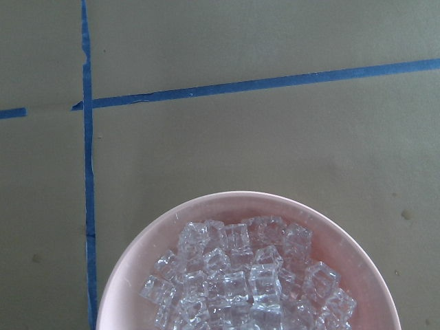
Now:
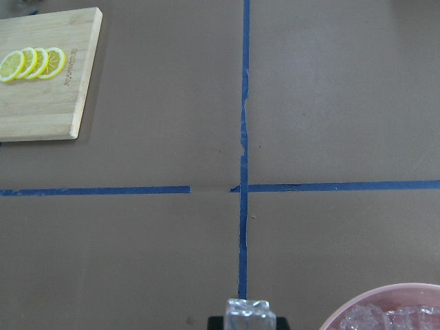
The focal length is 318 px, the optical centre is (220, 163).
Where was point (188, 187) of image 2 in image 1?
[23, 109]
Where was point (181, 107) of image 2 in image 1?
[8, 9]
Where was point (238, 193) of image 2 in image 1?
[82, 111]
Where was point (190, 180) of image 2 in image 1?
[26, 100]
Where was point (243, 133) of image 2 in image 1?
[84, 35]
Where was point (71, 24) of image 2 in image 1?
out of view
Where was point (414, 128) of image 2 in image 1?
[281, 13]
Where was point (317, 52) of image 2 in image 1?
out of view
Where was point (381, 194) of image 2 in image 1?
[241, 97]
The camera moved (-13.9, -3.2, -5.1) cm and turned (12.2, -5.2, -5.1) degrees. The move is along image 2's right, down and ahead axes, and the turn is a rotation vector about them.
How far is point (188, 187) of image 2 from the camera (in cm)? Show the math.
Same point in image 1: (23, 109)
Lens distortion: small
Corrected for the turn = (23, 109) rotated by (-12.2, 5.2, 5.1) degrees = (66, 163)
Shift in x = 66 - 188 = -122 px
Pixels from centre = 66 - 220 = -154 px
Depth = (focal length · move right - pixels from centre · move ahead) / shift = (318 · (-13.9) - (-154) · (-5.1)) / (-122) = (-4420.2 - 785.4) / (-122) = -5205.6 / (-122) = 42.7 cm
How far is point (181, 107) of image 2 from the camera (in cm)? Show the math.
Same point in image 1: (8, 9)
Lens distortion: small
Corrected for the turn = (8, 9) rotated by (-12.2, 5.2, 5.1) degrees = (71, 77)
Shift in x = 71 - 181 = -110 px
Pixels from centre = 71 - 220 = -149 px
Depth = (focal length · move right - pixels from centre · move ahead) / shift = (318 · (-13.9) - (-149) · (-5.1)) / (-110) = (-4420.2 - 759.9) / (-110) = -5180.1 / (-110) = 47.1 cm
